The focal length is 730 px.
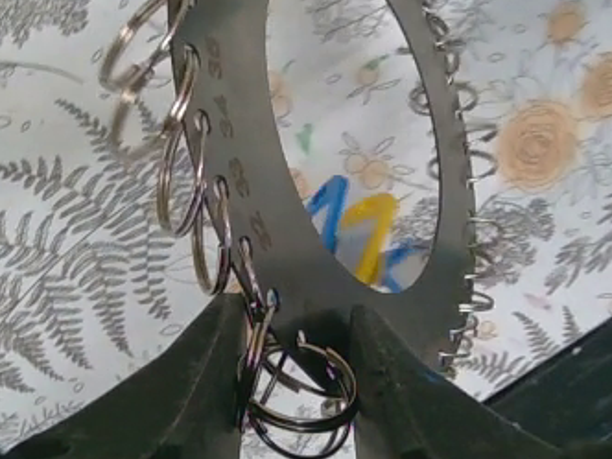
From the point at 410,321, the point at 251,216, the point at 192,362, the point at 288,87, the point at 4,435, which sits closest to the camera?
the point at 192,362

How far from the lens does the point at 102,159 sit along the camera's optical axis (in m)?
0.278

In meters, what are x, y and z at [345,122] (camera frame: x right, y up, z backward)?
(0.016, 0.044, -0.298)

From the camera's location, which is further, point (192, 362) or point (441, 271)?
point (441, 271)

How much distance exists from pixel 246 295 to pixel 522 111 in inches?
9.02

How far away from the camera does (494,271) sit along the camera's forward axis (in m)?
0.342

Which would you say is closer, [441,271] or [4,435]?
[441,271]

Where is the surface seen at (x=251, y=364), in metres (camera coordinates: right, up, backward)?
(-0.009, -0.022, -0.120)

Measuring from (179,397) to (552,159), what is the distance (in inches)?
10.86

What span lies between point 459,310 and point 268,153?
10.0cm

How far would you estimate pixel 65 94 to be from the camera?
26.6 centimetres

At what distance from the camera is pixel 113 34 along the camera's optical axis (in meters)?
0.263

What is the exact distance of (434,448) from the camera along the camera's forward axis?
0.240ft

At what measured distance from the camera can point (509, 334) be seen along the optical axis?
35.8cm

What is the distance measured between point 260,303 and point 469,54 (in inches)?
8.27

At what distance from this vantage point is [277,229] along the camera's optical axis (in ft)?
0.431

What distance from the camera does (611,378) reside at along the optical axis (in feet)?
1.271
